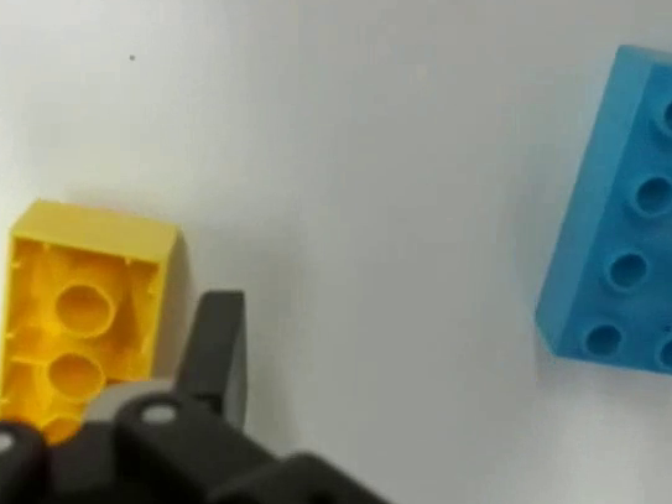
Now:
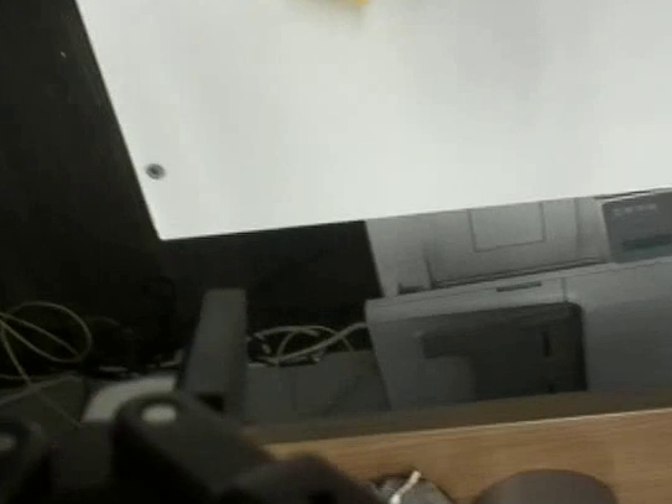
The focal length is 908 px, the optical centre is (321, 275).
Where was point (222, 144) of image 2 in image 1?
out of view
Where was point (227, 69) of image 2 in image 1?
out of view
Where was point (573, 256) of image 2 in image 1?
out of view
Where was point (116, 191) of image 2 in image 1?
out of view
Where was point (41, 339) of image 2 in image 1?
out of view
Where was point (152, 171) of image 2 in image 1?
out of view
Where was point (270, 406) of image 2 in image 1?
out of view
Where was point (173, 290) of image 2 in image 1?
out of view
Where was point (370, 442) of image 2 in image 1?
out of view
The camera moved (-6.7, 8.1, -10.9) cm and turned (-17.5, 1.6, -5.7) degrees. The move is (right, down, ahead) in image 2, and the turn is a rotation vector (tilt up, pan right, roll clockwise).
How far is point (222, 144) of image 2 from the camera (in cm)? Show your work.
In image 1: out of view, so can't triangulate
Depth ≈ 39.1 cm
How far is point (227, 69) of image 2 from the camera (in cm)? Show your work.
In image 1: out of view, so can't triangulate
Depth ≈ 36.7 cm
